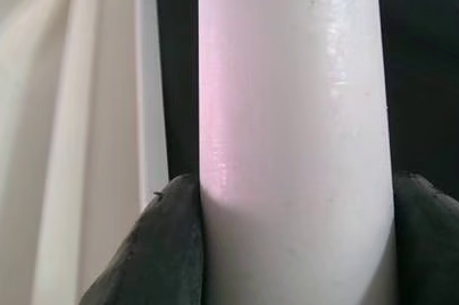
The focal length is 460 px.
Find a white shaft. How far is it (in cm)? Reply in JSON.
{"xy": [297, 180], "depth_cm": 7.1}
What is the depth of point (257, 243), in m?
0.072
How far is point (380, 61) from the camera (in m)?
0.082
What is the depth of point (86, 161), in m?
0.280
